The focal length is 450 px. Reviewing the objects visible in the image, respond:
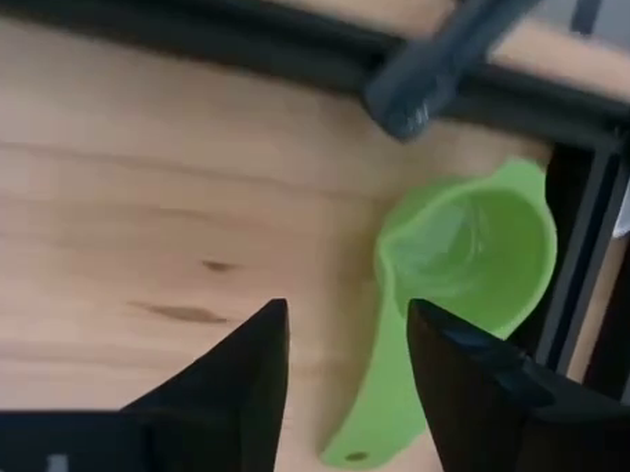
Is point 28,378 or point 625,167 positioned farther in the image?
point 625,167

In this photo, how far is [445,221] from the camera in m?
0.18

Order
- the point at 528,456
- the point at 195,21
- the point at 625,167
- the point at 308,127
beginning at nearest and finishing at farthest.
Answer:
the point at 528,456, the point at 195,21, the point at 308,127, the point at 625,167

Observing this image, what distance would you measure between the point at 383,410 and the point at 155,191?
119 mm

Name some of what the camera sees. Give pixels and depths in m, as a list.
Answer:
- green cup (460, 265): 0.182 m

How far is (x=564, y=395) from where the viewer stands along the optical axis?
63mm

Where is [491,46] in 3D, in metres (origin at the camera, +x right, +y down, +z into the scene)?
(0.057, -0.062, 0.146)

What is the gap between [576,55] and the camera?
18.2 cm

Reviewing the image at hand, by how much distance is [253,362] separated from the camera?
71 mm

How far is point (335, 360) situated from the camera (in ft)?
0.60

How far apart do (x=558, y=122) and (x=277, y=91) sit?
107mm

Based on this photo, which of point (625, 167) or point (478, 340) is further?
point (625, 167)

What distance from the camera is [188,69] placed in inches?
5.76

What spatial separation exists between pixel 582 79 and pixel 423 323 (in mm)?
151

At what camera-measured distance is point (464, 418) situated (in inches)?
3.01

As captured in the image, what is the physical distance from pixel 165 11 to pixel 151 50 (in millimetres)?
14

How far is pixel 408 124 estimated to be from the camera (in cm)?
14.4

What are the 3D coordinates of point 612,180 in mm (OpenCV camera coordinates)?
(121, -23, 182)
